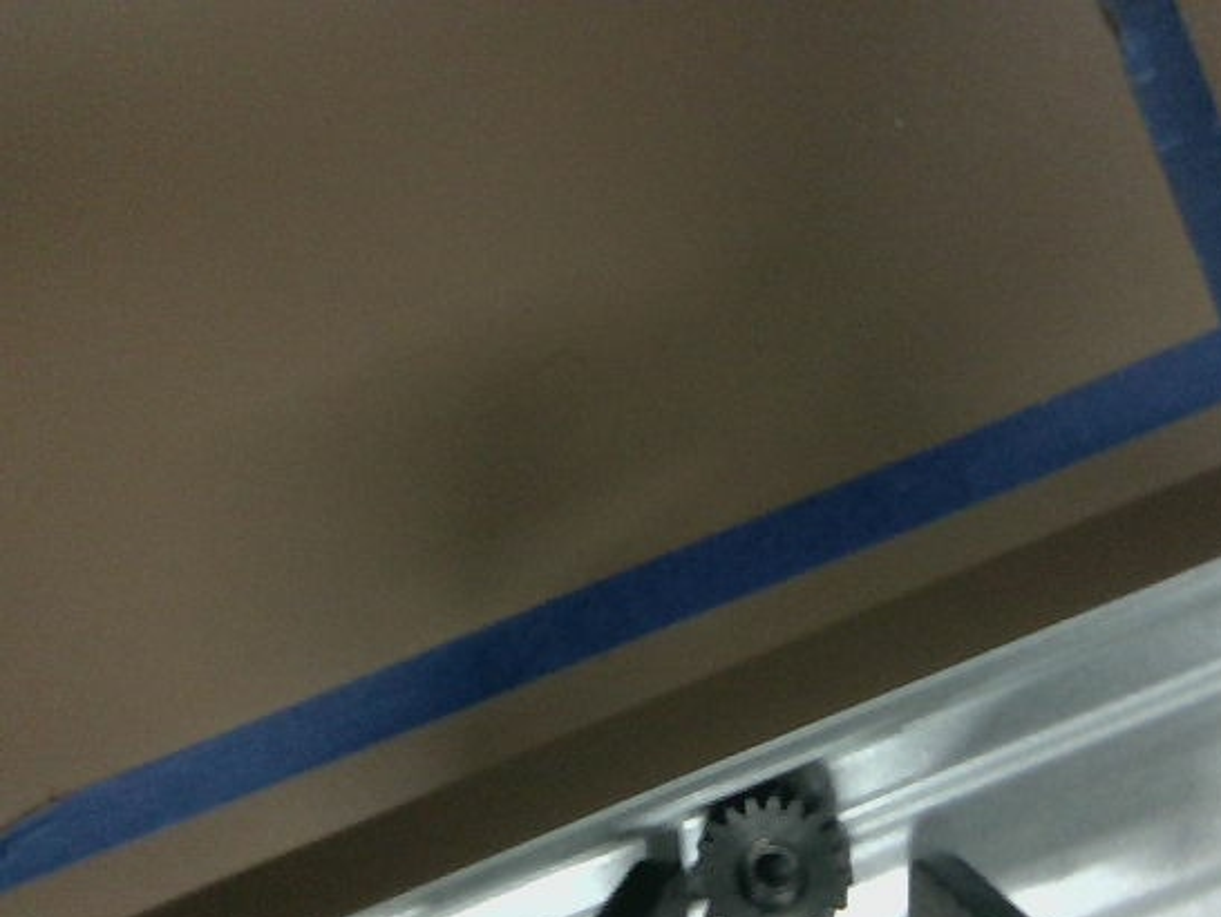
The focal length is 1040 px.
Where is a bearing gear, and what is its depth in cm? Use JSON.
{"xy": [772, 866], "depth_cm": 14.6}
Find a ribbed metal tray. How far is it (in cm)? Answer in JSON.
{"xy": [1186, 772], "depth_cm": 15.2}
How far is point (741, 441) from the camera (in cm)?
15.3
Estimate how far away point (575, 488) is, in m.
0.154
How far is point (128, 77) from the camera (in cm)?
15.3
